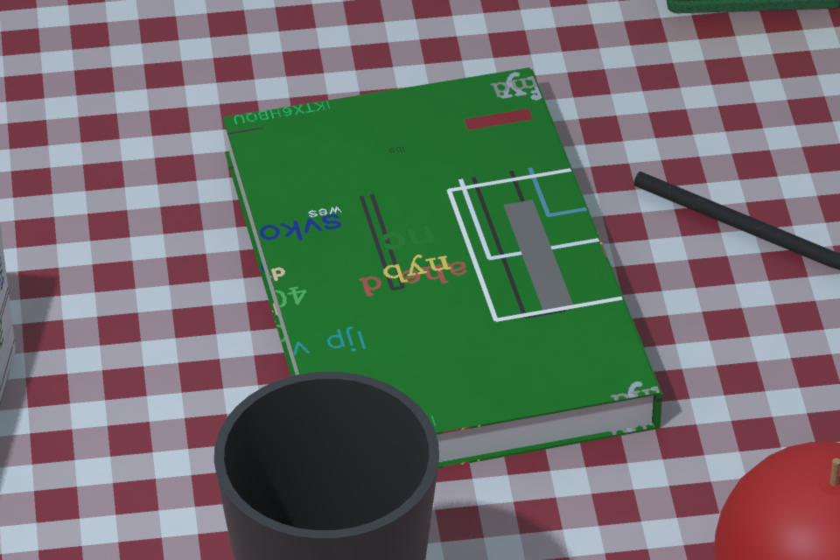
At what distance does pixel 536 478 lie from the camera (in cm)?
116.0

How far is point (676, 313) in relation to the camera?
3.987 ft

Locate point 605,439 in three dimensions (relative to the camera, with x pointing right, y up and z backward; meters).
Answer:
(0.063, -0.054, -1.173)

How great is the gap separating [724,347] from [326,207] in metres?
0.150

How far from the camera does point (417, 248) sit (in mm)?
1213

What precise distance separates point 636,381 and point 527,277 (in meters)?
0.061

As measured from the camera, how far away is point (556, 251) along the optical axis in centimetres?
121.2

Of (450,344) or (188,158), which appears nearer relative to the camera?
(450,344)

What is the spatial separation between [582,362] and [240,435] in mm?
179

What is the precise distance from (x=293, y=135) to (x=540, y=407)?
161 millimetres

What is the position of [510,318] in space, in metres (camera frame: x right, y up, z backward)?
(0.031, -0.013, -1.188)

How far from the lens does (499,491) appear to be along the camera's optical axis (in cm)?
115.6

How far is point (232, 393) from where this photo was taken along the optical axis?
118.9 centimetres

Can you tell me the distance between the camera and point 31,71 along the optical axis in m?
1.308

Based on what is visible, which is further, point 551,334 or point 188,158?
point 188,158

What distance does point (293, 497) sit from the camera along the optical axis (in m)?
1.067

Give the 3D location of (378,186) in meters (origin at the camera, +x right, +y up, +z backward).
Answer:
(-0.015, 0.033, -1.235)

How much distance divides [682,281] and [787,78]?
4.63 inches

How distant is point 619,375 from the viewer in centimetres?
116.9

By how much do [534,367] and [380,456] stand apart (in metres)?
0.131
